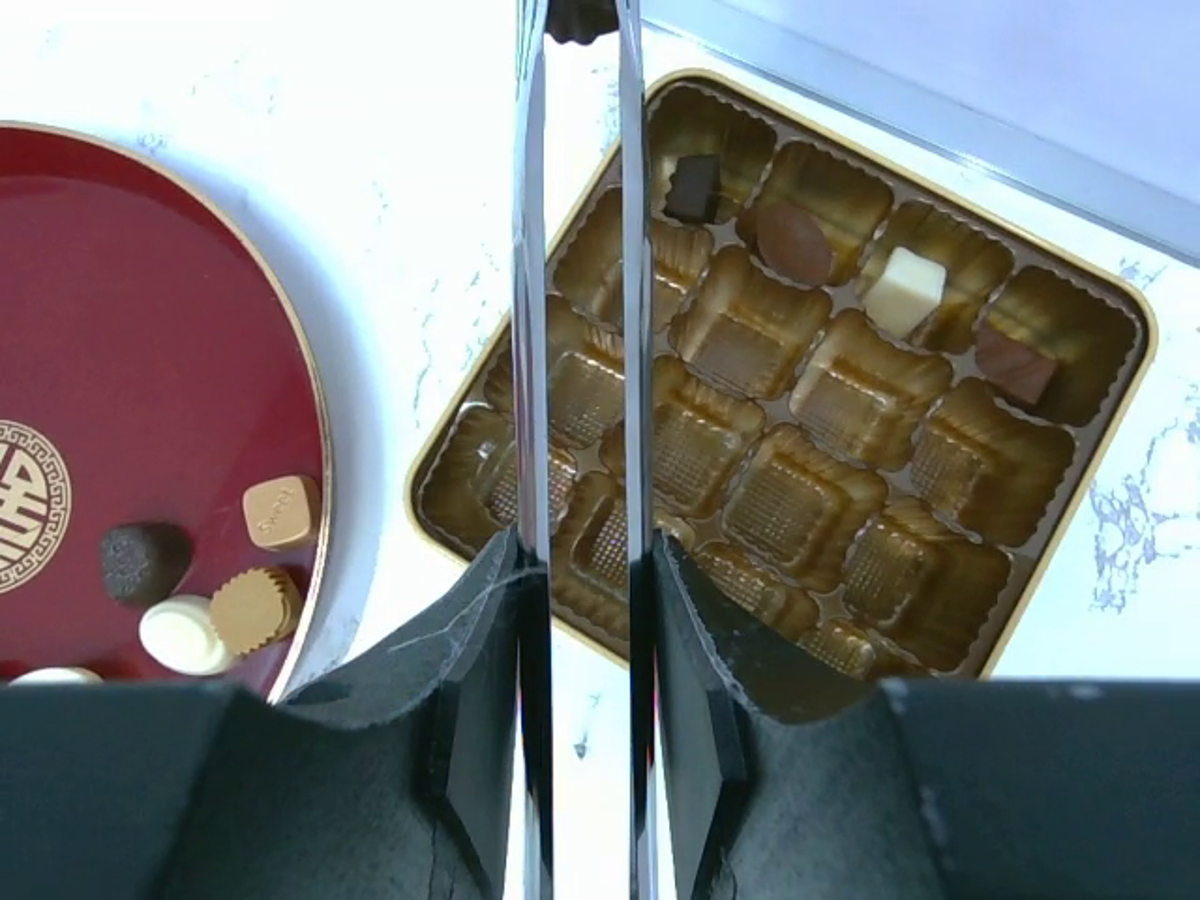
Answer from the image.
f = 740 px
To turn away from the red dish at (160, 392), should the wrist camera pan left or right?
Options: right | left
right
If a pan meant to centre the gold round emblem went the wrong way, which edge of the view would the gold round emblem drift toward, left or right?
Options: left | right
left
